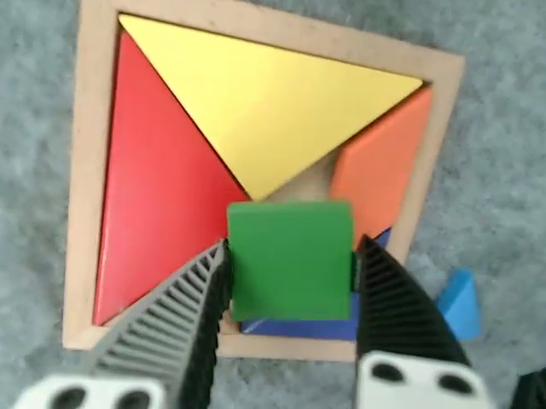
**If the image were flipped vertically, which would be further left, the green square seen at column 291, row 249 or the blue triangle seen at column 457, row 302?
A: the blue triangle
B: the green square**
B

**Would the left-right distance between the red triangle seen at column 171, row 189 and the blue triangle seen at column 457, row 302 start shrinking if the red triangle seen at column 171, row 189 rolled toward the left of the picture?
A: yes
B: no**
B

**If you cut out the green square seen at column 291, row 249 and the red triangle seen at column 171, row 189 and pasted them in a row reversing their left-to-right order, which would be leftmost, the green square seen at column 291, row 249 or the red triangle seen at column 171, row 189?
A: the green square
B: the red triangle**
A

